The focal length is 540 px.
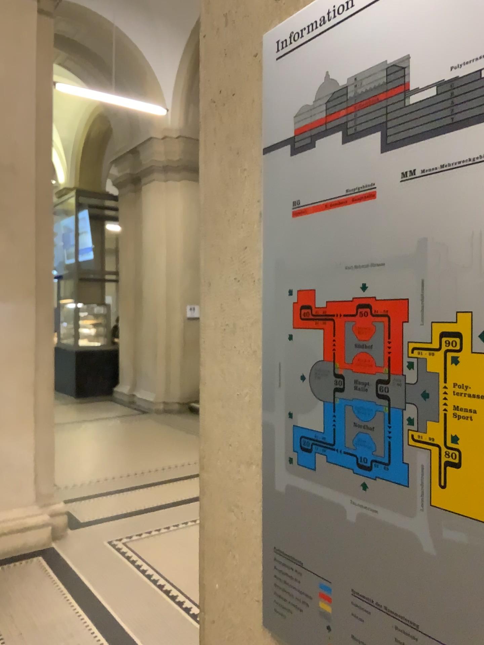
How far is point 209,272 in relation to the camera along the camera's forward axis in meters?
0.97

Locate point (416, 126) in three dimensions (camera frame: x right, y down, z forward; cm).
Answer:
(19, -21, 60)

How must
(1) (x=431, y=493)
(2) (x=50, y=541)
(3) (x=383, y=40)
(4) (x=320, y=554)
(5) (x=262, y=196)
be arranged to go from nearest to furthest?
(1) (x=431, y=493), (3) (x=383, y=40), (4) (x=320, y=554), (5) (x=262, y=196), (2) (x=50, y=541)

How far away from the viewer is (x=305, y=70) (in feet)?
2.45

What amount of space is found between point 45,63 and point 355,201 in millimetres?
4144

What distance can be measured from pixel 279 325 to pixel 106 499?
436 centimetres

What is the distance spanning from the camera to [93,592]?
10.5ft

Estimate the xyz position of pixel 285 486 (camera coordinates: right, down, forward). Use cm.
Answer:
(6, 25, 79)

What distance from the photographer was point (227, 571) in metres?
0.93

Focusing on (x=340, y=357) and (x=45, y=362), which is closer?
(x=340, y=357)

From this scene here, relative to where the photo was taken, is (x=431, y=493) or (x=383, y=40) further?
(x=383, y=40)

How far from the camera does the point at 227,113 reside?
0.92 meters

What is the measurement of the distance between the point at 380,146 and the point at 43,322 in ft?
12.2

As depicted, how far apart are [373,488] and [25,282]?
3648 millimetres

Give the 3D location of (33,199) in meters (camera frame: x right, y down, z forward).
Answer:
(-1.49, -0.83, 3.88)

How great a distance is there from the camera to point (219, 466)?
94 cm

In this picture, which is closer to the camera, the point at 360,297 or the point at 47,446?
the point at 360,297

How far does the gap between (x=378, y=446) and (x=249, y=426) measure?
28 centimetres

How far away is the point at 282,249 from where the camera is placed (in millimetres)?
790

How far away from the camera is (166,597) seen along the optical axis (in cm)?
316

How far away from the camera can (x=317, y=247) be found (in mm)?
729

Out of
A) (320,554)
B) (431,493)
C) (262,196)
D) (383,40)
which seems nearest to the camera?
(431,493)

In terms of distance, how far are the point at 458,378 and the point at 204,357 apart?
51 cm
